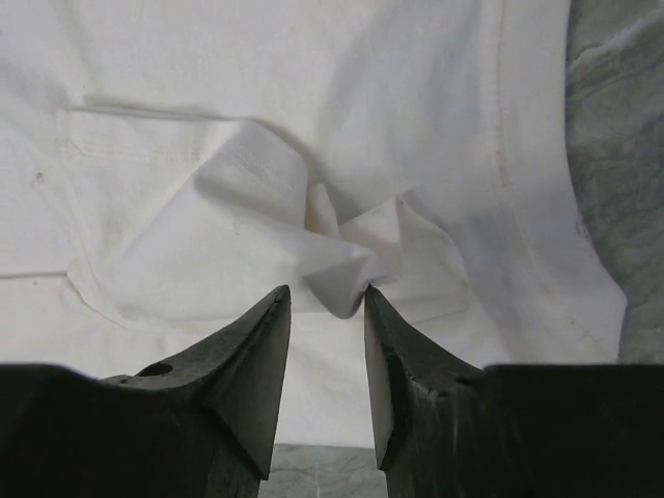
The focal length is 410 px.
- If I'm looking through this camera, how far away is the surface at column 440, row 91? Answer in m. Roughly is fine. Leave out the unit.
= 0.16
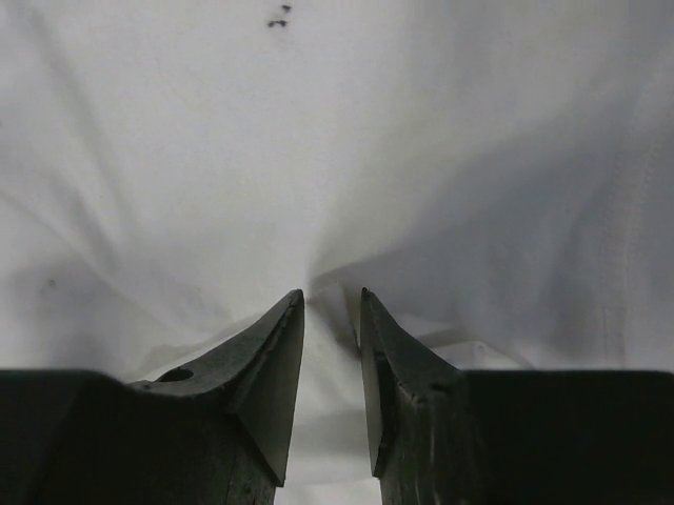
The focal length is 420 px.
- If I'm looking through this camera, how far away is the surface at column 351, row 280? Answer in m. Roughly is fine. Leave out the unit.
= 0.15
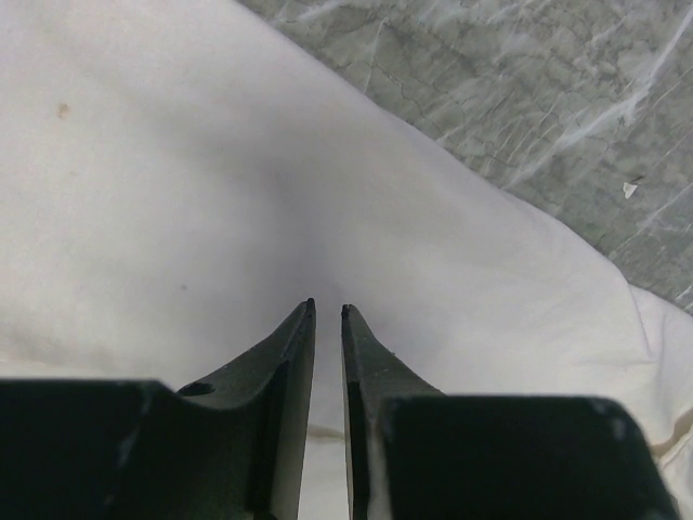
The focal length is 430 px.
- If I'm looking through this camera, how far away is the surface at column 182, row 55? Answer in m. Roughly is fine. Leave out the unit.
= 0.12
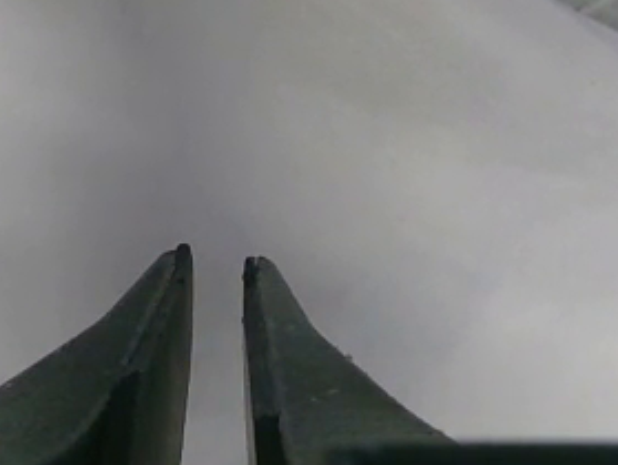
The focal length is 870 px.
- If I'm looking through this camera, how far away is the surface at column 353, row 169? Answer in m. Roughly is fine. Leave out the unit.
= 0.18
